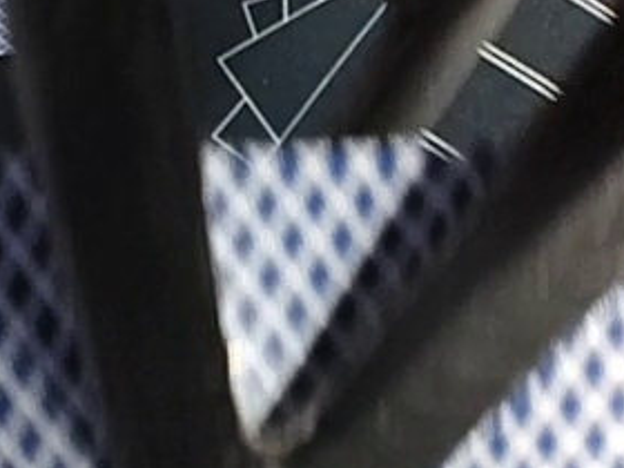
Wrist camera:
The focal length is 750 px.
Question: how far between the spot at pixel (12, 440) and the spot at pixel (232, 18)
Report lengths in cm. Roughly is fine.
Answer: That's roughly 20 centimetres.

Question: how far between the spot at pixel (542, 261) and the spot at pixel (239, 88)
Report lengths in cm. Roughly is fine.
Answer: That's roughly 19 centimetres.

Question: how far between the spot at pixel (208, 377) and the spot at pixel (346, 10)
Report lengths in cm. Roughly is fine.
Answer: That's roughly 20 centimetres.

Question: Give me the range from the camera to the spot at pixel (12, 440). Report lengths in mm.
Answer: About 57 millimetres.

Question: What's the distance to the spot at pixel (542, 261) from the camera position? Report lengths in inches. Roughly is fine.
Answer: I'd estimate 2 inches.

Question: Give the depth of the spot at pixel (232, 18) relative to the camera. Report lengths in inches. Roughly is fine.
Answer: 9 inches, roughly.

